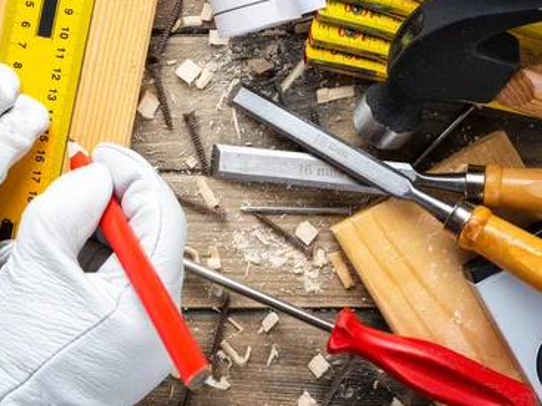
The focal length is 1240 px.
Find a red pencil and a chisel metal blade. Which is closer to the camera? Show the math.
Red pencil: at (151, 287), depth: about 53.6 cm
Chisel metal blade: at (337, 152), depth: about 60.3 cm
Comparison: 53.6 < 60.3
Closer: red pencil
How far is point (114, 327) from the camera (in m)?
0.547
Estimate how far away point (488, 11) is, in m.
0.524
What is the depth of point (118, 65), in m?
0.613
